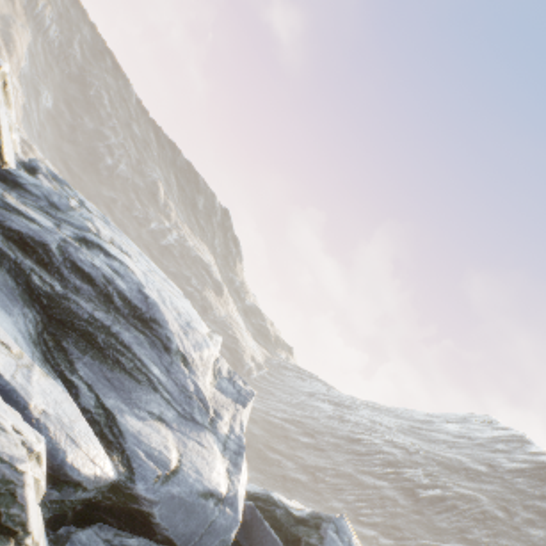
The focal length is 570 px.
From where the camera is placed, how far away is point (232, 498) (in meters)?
16.3

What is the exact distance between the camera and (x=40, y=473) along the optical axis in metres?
9.95

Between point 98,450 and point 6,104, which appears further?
point 6,104

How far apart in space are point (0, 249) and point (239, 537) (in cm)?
1283

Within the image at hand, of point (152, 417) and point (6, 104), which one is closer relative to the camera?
point (152, 417)

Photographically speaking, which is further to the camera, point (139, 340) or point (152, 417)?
point (139, 340)

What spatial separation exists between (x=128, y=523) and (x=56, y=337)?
18.5 feet

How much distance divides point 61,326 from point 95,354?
4.18ft

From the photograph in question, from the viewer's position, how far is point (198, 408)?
18.3 meters

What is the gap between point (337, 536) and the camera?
2052 centimetres

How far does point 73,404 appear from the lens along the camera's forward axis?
44.2 feet

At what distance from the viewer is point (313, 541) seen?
66.4ft

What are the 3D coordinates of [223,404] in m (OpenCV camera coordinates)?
(-1.84, 4.83, 19.95)

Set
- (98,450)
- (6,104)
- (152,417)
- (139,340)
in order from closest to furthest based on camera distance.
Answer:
1. (98,450)
2. (152,417)
3. (139,340)
4. (6,104)

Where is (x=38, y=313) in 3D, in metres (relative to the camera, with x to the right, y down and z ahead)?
(-6.67, 1.21, 15.60)

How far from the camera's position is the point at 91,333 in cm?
1656

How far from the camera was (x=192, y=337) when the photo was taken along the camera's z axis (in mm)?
20790

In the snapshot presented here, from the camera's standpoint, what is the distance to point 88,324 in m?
16.5

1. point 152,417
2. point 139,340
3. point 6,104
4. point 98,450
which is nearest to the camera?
point 98,450

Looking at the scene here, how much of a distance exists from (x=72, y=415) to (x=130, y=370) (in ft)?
13.7

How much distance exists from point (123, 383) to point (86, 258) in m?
4.25

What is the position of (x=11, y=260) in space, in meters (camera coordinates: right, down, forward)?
(-7.44, -0.27, 15.84)

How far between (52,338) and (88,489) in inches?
202
